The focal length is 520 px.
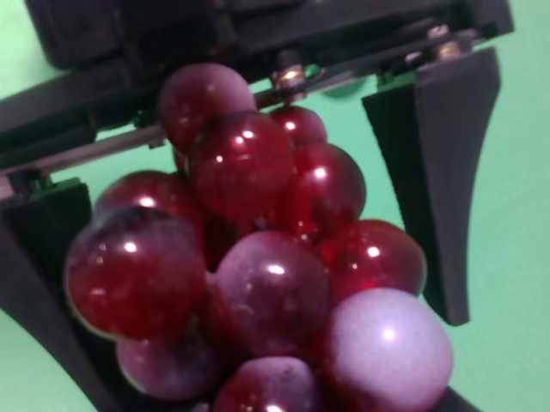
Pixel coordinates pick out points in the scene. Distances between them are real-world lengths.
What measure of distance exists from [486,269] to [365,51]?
274 millimetres

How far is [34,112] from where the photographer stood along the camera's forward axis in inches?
3.88

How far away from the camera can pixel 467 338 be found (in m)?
0.333

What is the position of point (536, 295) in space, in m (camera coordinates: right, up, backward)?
(0.175, -0.057, -0.348)

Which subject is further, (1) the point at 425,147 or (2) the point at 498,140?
(2) the point at 498,140

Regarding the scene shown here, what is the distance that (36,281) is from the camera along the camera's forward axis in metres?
0.103

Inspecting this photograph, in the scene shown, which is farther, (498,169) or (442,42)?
(498,169)

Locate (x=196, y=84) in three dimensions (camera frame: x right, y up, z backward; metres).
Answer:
(-0.014, 0.024, -0.098)

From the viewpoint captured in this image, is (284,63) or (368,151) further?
(368,151)

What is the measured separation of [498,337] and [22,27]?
36.1cm

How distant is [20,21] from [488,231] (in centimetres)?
34.9

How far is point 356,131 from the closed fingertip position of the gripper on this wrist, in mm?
259

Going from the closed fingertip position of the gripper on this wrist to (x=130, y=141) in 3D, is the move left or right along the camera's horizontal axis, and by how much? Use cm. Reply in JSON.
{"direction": "left", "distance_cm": 3.6}

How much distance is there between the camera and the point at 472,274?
34.6 centimetres

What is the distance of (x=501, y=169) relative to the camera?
1.209ft

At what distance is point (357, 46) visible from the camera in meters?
0.115

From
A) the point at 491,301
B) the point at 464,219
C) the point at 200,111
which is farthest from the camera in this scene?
the point at 491,301

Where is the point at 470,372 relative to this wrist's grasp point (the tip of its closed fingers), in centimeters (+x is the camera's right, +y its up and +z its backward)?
(11.8, -7.1, -20.6)

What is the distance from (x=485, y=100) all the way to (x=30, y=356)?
0.280 meters

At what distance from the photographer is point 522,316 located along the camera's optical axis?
1.125 ft

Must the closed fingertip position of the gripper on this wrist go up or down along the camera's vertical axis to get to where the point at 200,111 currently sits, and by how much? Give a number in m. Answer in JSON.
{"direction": "up", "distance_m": 0.049}

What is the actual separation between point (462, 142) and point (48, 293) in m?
0.094

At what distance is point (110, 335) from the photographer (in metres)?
0.092

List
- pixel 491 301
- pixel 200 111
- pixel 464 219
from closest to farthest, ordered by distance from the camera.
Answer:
pixel 200 111 → pixel 464 219 → pixel 491 301

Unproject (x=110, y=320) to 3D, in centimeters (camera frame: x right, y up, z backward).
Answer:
(-2.8, -1.9, -8.9)

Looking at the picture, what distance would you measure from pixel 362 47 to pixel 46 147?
7.0 centimetres

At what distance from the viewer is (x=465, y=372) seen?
0.328 meters
